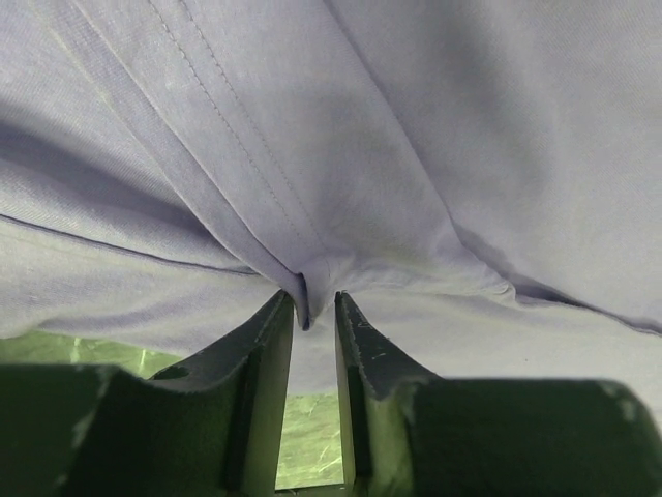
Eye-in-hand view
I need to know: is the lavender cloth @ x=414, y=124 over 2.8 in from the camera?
Yes
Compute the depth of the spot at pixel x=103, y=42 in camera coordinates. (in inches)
4.2 in
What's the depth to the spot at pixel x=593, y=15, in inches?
4.7 in
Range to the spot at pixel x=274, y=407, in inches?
3.6 in
